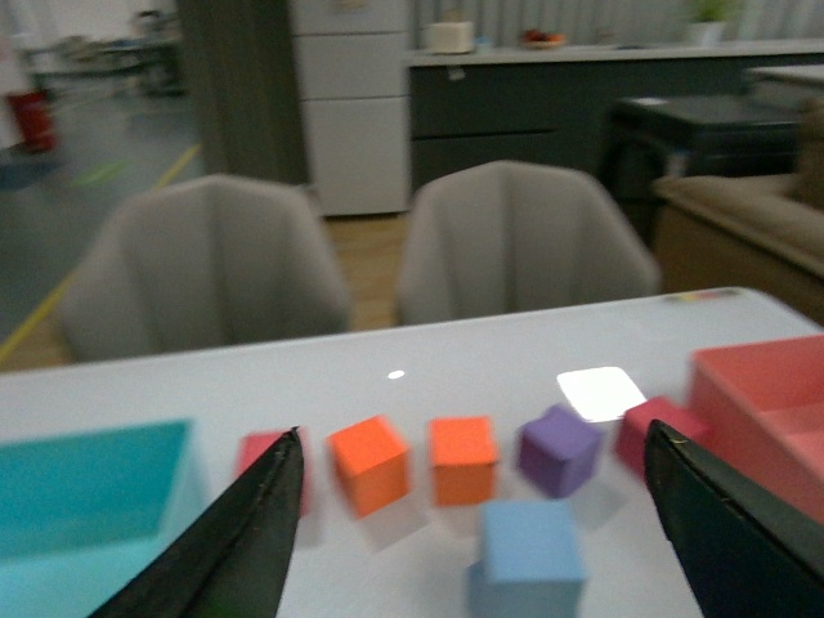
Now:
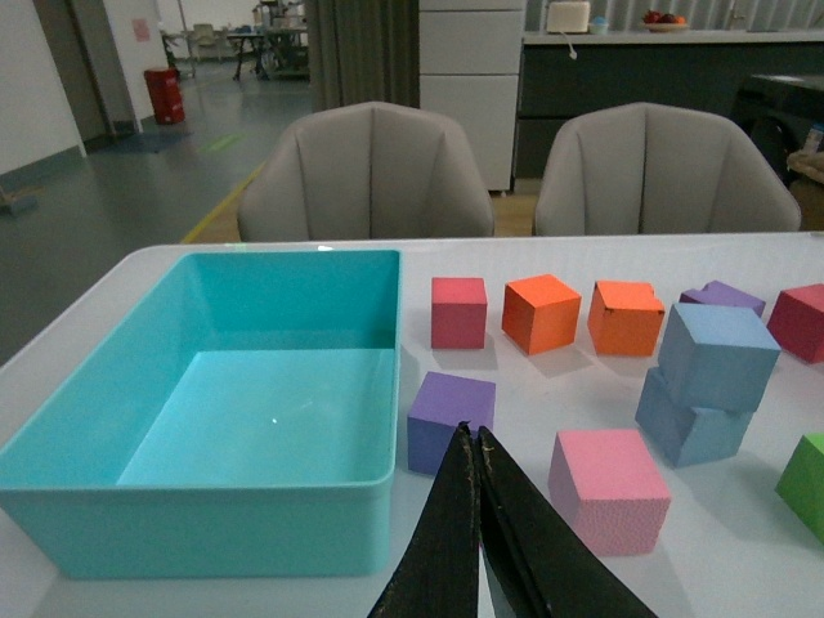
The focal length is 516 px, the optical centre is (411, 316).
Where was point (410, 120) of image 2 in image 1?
[250, 196]
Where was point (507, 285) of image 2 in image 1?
[333, 437]
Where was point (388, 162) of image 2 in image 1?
[232, 244]
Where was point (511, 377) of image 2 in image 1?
[334, 558]
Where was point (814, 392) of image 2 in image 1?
[654, 534]
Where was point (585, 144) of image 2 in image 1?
[446, 210]
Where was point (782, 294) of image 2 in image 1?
[621, 418]
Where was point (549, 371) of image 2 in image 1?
[378, 541]
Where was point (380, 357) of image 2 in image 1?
hidden
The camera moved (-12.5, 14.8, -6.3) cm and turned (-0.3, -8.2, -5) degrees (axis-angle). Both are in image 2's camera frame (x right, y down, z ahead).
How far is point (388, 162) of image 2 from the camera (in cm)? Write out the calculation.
In image 1: (232, 244)
Lens distortion: small
With the camera's turn undone = (232, 244) rotated by (0.3, 8.2, 5) degrees = (318, 232)
Parallax in x = 318 - 388 = -70 px
Pixels from centre = 318 - 411 = -93 px
Depth = (focal length × move right - pixels from centre × move ahead) / parallax = (516 × (-12.5) - (-93) × (-6.3)) / (-70) = (-6450 - 585.9) / (-70) = -7035.9 / (-70) = 100.5 cm
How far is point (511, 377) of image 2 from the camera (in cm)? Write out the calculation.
In image 1: (334, 558)
Lens distortion: small
With the camera's turn undone = (334, 558) rotated by (0.3, 8.2, 5) degrees = (388, 547)
Parallax in y = 547 - 377 = 170 px
Pixels from centre = 547 - 316 = 231 px
Depth = (focal length × move down - pixels from centre × move ahead) / parallax = (516 × 14.8 - 231 × (-6.3)) / 170 = (7636.8 - (-1455.3)) / 170 = 9092.1 / 170 = 53.5 cm
